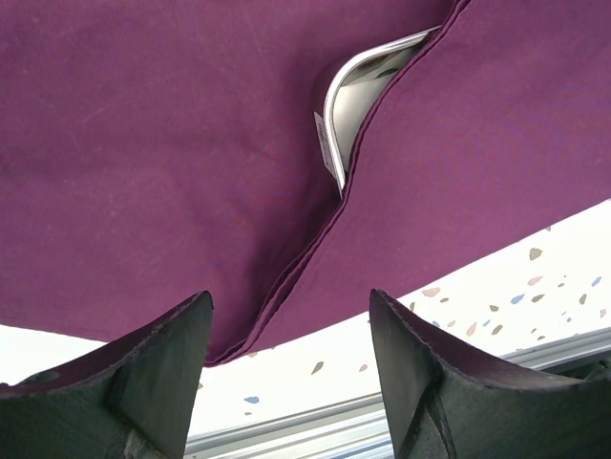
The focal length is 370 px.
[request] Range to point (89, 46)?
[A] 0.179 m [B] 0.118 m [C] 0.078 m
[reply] [A] 0.179 m
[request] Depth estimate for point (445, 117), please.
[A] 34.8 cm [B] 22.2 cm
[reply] [B] 22.2 cm
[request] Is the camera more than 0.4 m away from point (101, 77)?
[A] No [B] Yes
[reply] [A] No
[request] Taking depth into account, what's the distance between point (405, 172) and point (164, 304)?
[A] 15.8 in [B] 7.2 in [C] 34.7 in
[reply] [B] 7.2 in
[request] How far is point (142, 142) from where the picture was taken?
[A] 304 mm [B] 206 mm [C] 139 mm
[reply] [B] 206 mm
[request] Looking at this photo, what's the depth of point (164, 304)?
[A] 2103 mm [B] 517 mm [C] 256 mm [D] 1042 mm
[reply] [C] 256 mm
